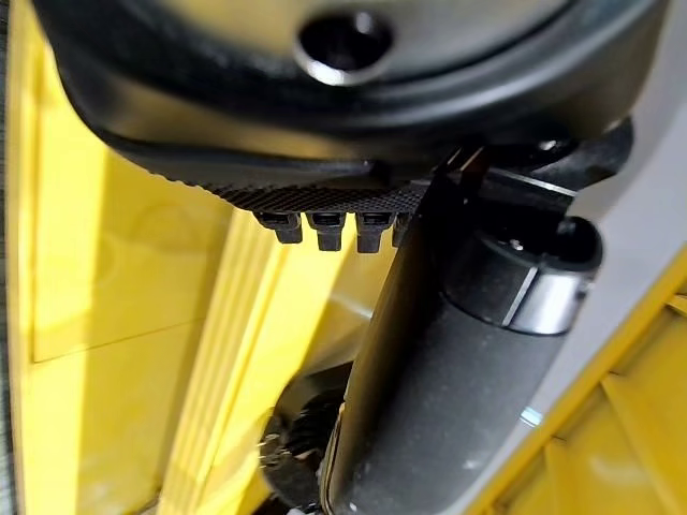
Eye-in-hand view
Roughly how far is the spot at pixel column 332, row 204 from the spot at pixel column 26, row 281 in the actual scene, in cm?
59.3 cm
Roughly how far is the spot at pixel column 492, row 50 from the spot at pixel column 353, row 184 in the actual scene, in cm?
3.3 cm
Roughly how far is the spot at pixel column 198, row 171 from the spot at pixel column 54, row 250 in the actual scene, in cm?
58.0 cm
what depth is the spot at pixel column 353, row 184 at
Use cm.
6.7 cm
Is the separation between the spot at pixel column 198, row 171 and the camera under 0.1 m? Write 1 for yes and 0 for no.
1
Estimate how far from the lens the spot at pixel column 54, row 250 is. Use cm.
47.1 cm
